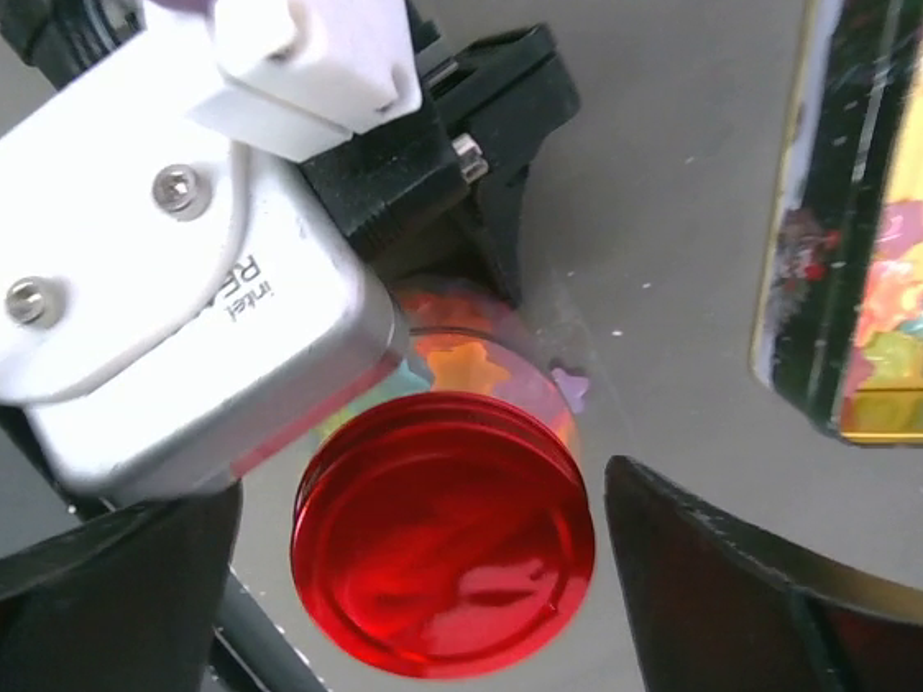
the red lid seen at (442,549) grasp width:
60 mm.
